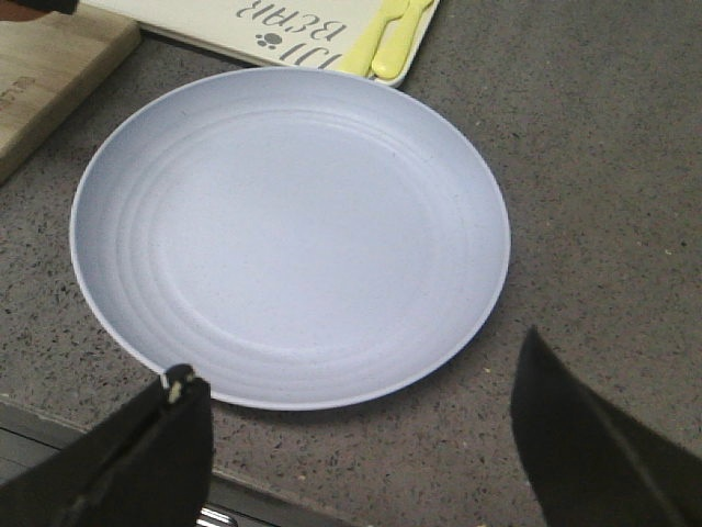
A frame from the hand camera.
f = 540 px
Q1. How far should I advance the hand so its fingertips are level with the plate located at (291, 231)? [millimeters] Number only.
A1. 199

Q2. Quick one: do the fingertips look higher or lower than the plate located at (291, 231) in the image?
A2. Lower

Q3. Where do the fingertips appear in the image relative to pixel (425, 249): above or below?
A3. Below

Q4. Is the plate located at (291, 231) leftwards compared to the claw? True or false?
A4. True

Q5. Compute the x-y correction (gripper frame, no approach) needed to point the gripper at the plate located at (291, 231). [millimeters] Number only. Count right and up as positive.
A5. (-37, -28)

